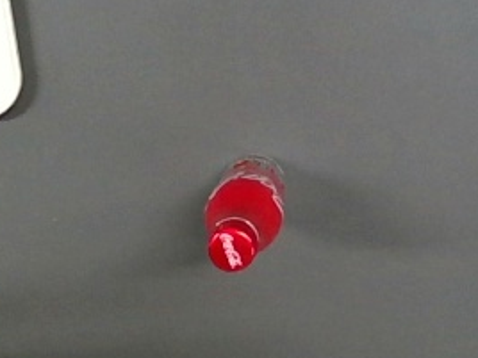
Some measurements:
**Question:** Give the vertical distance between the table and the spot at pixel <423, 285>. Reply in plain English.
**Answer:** Relative to the table, the height of the spot at pixel <423, 285> is 0.0 centimeters.

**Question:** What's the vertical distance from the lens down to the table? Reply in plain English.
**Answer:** The camera is 55.8 centimeters above the table.

